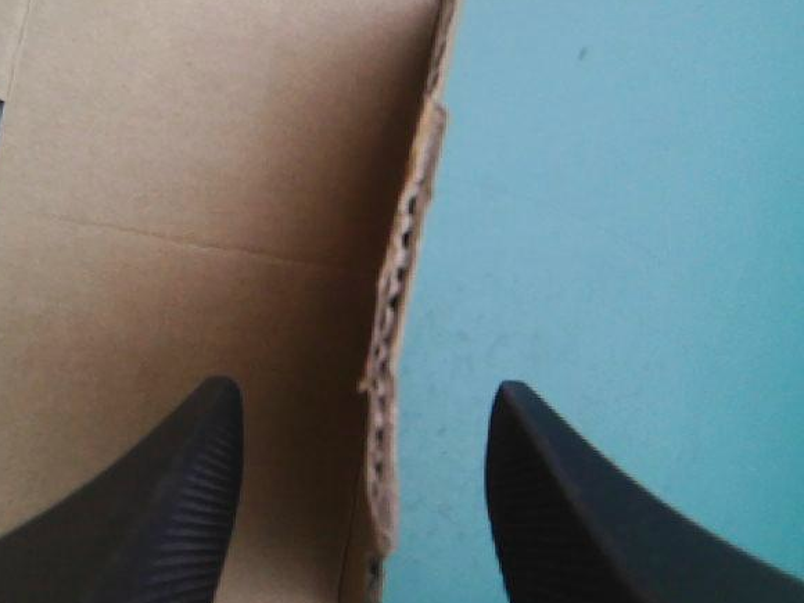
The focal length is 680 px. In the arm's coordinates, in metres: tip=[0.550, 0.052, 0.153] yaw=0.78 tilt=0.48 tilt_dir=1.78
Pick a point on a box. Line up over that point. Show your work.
Box: at (214, 124)
Spot straight below the gripper: (299, 376)
Error right in the picture ≈ -0.024 m
Error up in the picture ≈ 0.064 m
Picture right, in the arm's axes = (cos(yaw), sin(yaw)) = (cos(0.78), sin(0.78)) = (0.711, 0.703)
Picture up, in the arm's axes = (-sin(yaw), cos(yaw)) = (-0.703, 0.711)
Move = error right · picture right + error up · picture up = -0.024 · (0.711, 0.703) + 0.064 · (-0.703, 0.711) = (-0.062, 0.029) m
Goal = tip + move = (0.550, 0.052) + (-0.062, 0.029) = (0.488, 0.081) m
Distance to move = √((-0.062)² + 0.029²) = 0.068 m
Lined up before the move (within 0.02 m)? 0.068 ≥ 0.02, so no
